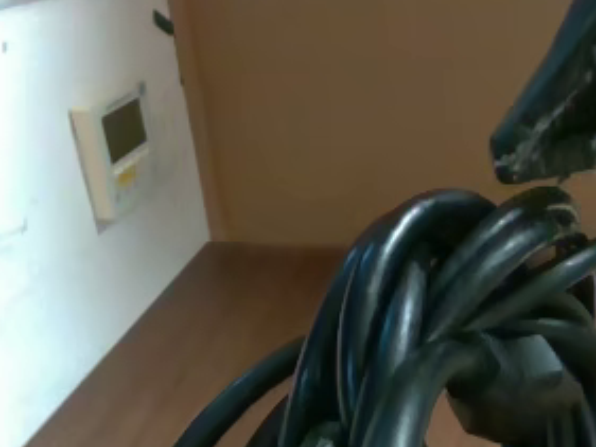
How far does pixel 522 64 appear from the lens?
0.767 meters

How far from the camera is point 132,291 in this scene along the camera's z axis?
81.7 centimetres

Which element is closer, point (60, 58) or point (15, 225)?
point (15, 225)

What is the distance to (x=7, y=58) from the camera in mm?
620

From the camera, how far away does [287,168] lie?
3.036ft

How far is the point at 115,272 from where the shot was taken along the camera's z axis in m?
0.784

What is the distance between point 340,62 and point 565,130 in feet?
2.230

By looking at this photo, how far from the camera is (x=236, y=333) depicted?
0.780 m

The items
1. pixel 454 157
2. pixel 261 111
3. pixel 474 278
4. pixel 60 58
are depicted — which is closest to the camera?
pixel 474 278

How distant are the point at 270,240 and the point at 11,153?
16.63 inches

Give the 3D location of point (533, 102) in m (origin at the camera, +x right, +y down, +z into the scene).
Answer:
(0.064, -0.033, 0.180)

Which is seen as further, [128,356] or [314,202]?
[314,202]

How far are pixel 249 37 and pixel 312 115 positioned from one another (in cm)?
12.4

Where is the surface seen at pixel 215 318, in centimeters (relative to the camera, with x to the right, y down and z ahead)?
(-9.3, 11.0, 81.3)

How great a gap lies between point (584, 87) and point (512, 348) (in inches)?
3.79

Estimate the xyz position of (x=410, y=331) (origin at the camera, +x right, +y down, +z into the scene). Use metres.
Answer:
(0.017, 0.016, 0.103)

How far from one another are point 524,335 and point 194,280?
0.806 metres

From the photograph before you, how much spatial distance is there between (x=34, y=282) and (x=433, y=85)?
0.482 meters

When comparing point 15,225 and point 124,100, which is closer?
point 15,225

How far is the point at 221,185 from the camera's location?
38.21 inches

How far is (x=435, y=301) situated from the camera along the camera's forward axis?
11.0 cm

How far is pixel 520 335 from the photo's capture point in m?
0.119

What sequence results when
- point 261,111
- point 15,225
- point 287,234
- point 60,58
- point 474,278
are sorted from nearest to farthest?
point 474,278
point 15,225
point 60,58
point 261,111
point 287,234
